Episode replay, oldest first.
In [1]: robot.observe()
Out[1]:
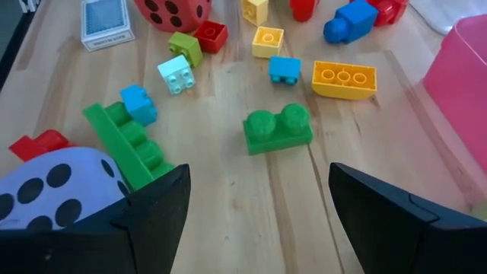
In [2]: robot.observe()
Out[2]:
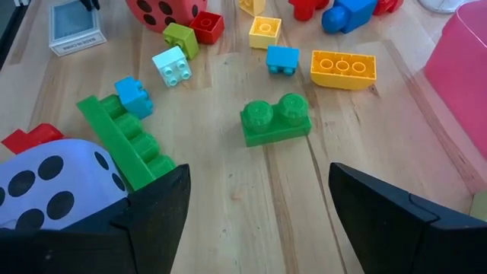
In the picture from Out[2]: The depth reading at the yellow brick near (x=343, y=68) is 25.4 cm.
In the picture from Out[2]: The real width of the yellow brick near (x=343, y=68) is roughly 3.7 cm.
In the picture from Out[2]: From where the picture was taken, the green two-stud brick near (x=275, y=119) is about 22.6 cm away.
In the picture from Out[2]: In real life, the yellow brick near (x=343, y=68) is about 6.5 cm long.
